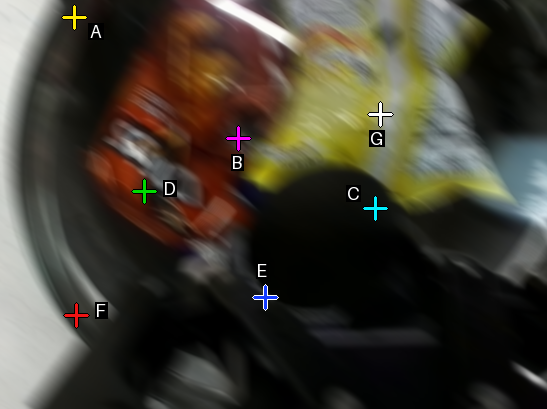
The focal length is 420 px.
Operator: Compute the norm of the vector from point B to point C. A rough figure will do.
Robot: 80 millimeters
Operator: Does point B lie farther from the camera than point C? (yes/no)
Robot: Yes
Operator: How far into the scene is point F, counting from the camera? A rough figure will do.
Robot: 203 millimeters
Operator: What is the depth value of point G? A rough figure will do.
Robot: 184 millimeters
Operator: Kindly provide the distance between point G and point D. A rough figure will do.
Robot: 118 millimeters
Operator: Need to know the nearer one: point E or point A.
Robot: Point E
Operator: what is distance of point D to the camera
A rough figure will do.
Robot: 207 millimeters
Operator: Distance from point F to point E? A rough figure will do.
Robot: 144 millimeters
